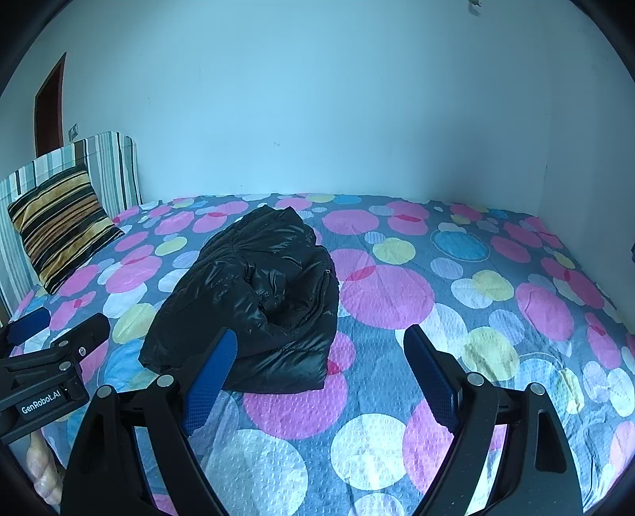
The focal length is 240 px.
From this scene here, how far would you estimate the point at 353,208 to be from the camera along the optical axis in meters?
0.720

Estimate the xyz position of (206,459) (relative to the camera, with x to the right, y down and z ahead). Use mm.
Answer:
(-115, 193, 166)

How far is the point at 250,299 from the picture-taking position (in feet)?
0.648

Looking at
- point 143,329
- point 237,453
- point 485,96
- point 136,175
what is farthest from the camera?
point 136,175

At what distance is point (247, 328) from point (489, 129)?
3.111ft

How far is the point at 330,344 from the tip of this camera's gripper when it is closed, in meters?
0.143

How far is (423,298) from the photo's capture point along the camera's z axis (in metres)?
0.387

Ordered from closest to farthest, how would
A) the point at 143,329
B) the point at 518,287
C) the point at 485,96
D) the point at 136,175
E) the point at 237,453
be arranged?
the point at 237,453
the point at 143,329
the point at 518,287
the point at 485,96
the point at 136,175

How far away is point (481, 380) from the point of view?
0.063 meters

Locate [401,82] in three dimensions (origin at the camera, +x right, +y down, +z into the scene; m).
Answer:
(0.259, -0.598, 0.597)

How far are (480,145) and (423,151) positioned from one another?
0.227m

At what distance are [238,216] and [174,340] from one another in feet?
1.859

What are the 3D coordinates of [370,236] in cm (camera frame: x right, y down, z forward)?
(11.7, -7.1, 57.4)

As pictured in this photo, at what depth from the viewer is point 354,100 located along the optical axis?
0.660m

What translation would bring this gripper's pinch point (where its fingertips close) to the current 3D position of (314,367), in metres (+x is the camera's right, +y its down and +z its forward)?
(-0.008, 0.070, 0.113)

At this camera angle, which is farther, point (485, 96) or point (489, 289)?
point (485, 96)

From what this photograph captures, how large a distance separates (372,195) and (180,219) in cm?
66.6

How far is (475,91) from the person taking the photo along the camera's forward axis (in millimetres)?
549

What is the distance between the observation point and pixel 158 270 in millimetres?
472

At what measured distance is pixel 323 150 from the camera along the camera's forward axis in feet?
2.528

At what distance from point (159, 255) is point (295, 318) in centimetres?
49.3

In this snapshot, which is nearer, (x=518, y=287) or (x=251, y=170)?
(x=518, y=287)

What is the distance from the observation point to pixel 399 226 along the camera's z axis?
0.617 metres

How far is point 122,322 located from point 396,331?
0.471m

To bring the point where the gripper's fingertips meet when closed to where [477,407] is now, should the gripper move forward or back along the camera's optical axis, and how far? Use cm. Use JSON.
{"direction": "back", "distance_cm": 7.7}

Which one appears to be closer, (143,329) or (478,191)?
(143,329)

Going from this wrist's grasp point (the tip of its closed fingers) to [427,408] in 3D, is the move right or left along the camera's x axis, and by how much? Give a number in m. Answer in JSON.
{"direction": "right", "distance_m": 0.118}
